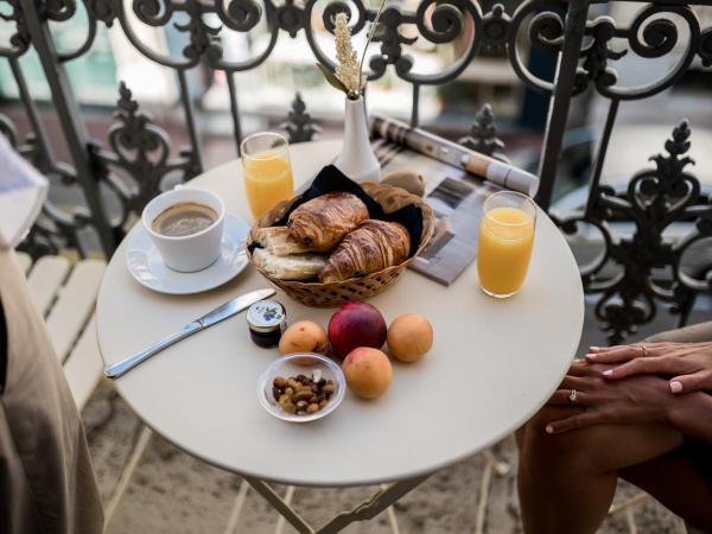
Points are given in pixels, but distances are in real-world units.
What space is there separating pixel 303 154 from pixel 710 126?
296 inches

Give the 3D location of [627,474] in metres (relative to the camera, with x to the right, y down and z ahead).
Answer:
(0.52, 0.40, 1.30)

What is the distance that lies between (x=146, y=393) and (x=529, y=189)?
0.85 meters

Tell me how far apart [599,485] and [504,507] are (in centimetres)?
53

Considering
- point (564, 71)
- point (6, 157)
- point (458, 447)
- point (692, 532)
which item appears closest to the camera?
point (6, 157)

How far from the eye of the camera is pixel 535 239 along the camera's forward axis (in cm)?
137

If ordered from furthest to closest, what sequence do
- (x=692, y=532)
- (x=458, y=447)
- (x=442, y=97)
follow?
(x=442, y=97)
(x=692, y=532)
(x=458, y=447)

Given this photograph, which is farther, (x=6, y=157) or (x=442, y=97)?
(x=442, y=97)

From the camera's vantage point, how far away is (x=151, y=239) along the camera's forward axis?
1309mm

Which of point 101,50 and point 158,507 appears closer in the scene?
point 158,507

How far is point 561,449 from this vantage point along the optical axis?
125 cm

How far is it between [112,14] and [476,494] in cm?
152

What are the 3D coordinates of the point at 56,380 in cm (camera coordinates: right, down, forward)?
(-46, 17, 103)

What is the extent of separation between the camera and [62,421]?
106 centimetres

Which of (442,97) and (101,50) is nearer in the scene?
(101,50)

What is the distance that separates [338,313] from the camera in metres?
1.11

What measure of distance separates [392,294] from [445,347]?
0.51 feet

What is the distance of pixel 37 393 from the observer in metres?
0.97

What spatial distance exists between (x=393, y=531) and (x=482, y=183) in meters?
0.88

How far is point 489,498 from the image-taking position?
1.76 metres

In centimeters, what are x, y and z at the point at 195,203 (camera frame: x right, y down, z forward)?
(-31, -12, 132)

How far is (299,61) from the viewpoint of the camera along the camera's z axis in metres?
8.03

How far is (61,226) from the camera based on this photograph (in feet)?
7.00
